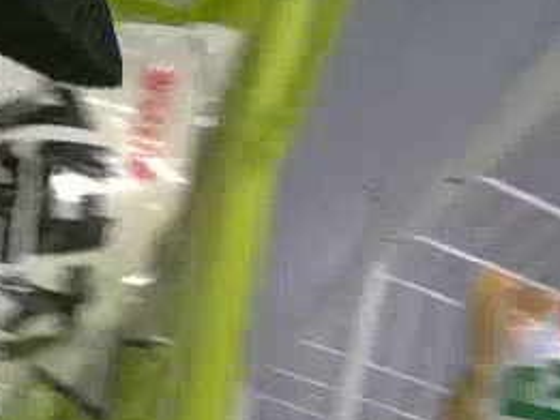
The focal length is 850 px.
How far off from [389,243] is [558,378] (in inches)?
4.92

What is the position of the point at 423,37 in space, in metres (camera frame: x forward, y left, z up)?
(1.583, -0.270, 0.325)

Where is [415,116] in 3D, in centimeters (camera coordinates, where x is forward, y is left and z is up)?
(149.1, -23.9, 16.6)

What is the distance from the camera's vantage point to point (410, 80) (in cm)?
152.8

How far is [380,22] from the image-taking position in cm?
156.5

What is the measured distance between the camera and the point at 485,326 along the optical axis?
47.9 centimetres

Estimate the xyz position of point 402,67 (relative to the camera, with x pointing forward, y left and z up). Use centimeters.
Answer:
(153.3, -22.2, 25.9)

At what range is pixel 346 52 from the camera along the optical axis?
150.6 centimetres

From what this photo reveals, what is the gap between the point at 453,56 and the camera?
1.59 meters

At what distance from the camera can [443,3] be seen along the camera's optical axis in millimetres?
1639

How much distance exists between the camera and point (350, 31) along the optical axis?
1.53m

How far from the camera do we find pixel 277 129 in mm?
295

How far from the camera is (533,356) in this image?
1.474 feet
